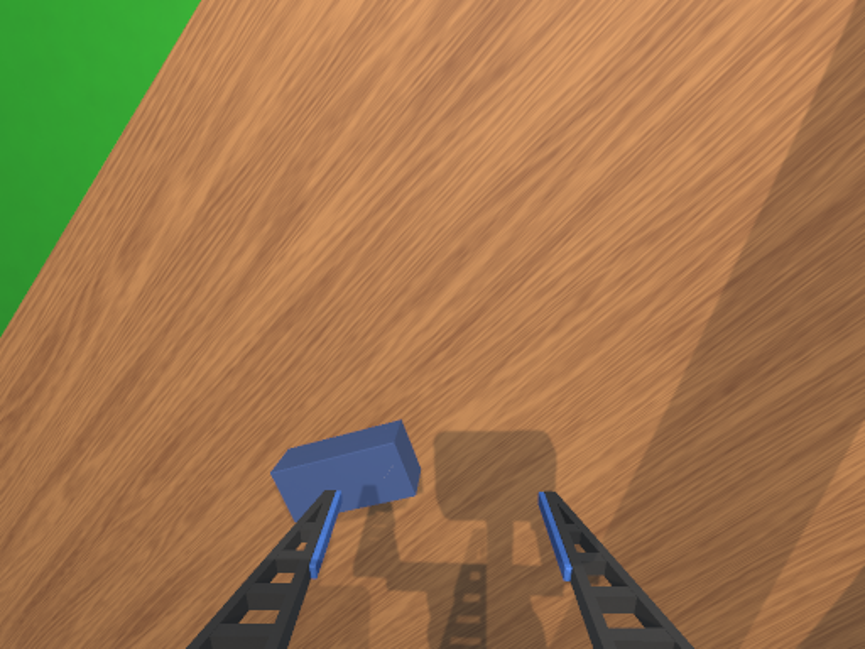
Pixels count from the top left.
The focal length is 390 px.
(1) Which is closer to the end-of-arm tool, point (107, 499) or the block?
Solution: The block
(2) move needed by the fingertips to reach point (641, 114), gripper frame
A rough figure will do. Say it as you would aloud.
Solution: Right eighty-nine millimetres, then up one hundred fifty-three millimetres, then forward sixty-two millimetres
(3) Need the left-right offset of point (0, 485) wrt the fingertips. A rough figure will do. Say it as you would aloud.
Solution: Left three hundred eight millimetres
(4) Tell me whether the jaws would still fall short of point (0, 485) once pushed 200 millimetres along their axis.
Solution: No
